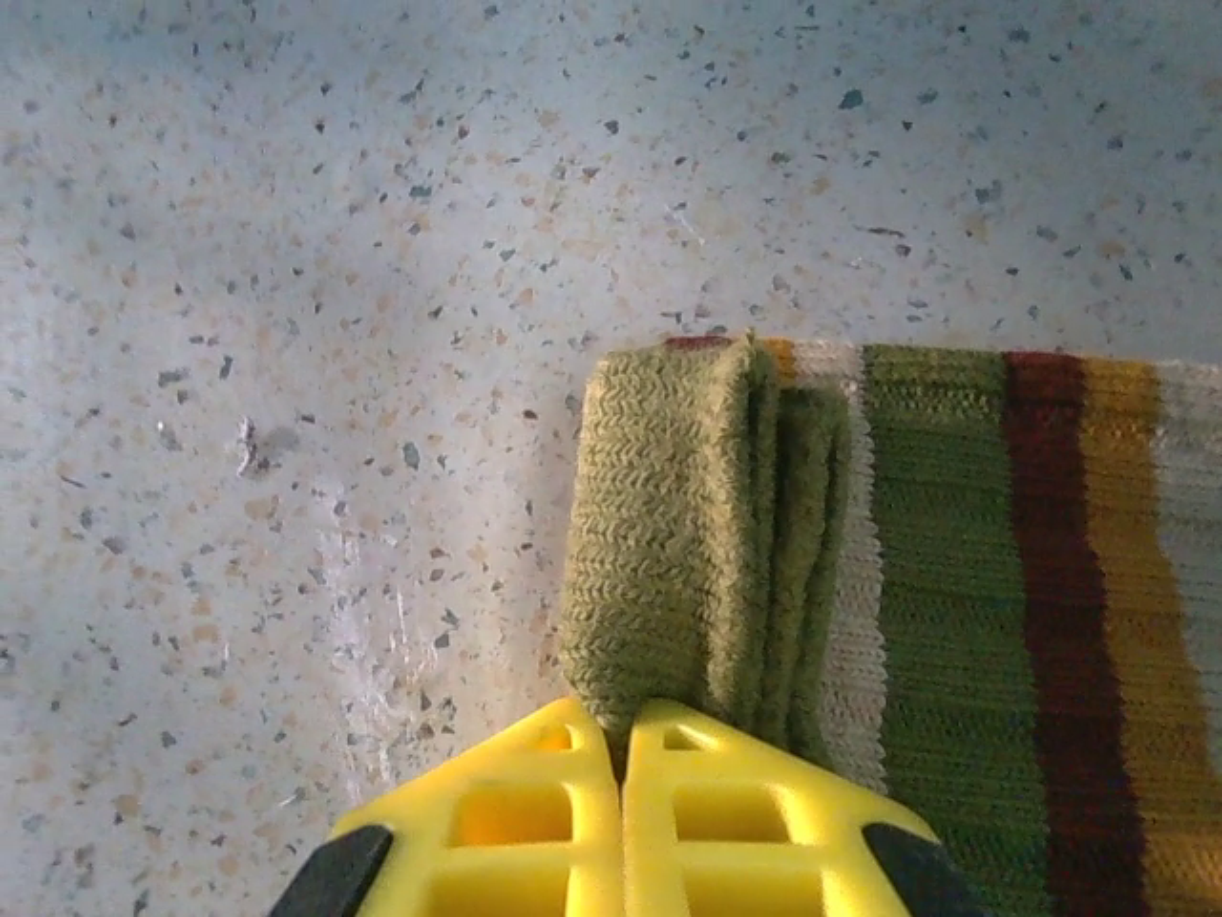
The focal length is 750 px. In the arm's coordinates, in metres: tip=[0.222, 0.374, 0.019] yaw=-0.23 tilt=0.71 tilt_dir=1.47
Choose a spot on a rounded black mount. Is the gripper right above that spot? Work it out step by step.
Rounded black mount: at (335, 879)
Where the gripper would land: (634, 734)
Error right in the image ≈ -0.017 m
Error up in the image ≈ -0.006 m
Image right, in the arm's axes = (cos(yaw), sin(yaw)) = (cos(-0.23), sin(-0.23)) = (0.974, -0.228)
Image up, in the arm's axes = (-sin(yaw), cos(yaw)) = (0.228, 0.974)
Move = error right * image right + error up * image up = -0.017 * (0.974, -0.228) + (-0.006) * (0.228, 0.974) = (-0.018, -0.002) m
Goal = tip + move = (0.222, 0.374) + (-0.018, -0.002) = (0.204, 0.372) m
Length of the move = sqrt((-0.018)^2 + (-0.002)^2) = 0.018 m
Lined up (within 0.02 m)? 0.018 < 0.02, so yes
